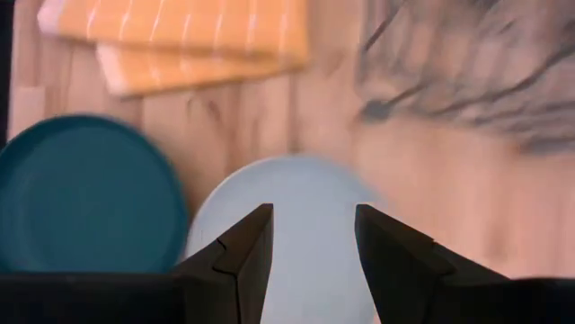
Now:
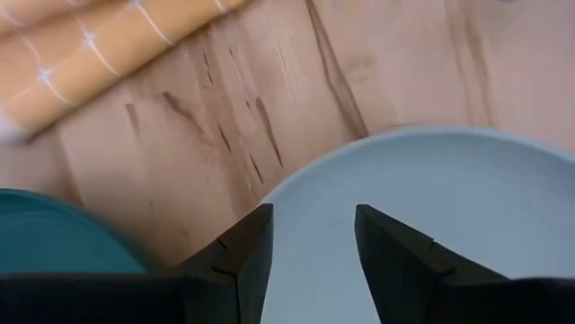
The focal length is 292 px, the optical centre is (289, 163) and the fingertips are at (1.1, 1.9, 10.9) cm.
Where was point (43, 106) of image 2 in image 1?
[146, 85]
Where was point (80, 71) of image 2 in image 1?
[172, 77]
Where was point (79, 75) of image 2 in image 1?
[171, 79]
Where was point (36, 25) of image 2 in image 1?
[158, 49]
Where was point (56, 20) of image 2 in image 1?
[170, 51]
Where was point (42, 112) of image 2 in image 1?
[144, 87]
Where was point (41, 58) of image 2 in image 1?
[155, 64]
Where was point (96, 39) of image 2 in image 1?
[186, 67]
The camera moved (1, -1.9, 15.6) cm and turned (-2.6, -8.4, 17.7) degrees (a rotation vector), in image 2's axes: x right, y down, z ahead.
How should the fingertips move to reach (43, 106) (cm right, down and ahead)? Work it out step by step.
In image 1: (146, 85)
Lens distortion: small
Corrected for the turn = (146, 85) rotated by (2.6, 8.4, -17.7) degrees = (177, 115)
Parallax in x = 177 - 43 = 134 px
Pixels from centre = 177 - 289 = -112 px
Depth = (focal length * move right - pixels from centre * move ahead) / parallax = (292 * 1 - (-112) * 15.6) / 134 = (292 - (-1747.2)) / 134 = 2039.2 / 134 = 15.2 cm
Right of the camera ≈ -13.0 cm
Down from the camera ≈ -3.0 cm
From the fingertips = (right, down, depth) - fingertips = (-13.0, -3.0, 15.2) - (1.1, 1.9, 10.9) = (-14.1, -4.9, 4.3) cm
Between the fingers? no
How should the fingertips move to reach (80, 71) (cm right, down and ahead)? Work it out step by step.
In image 1: (172, 77)
Lens distortion: small
Corrected for the turn = (172, 77) rotated by (2.6, 8.4, -17.7) degrees = (196, 99)
Parallax in x = 196 - 80 = 116 px
Pixels from centre = 196 - 289 = -93 px
Depth = (focal length * move right - pixels from centre * move ahead) / parallax = (292 * 1 - (-93) * 15.6) / 116 = (292 - (-1450.8)) / 116 = 1742.8 / 116 = 15.0 cm
Right of the camera ≈ -10.9 cm
Down from the camera ≈ -4.8 cm
From the fingertips = (right, down, depth) - fingertips = (-10.9, -4.8, 15.0) - (1.1, 1.9, 10.9) = (-12.0, -6.7, 4.1) cm
Between the fingers? no
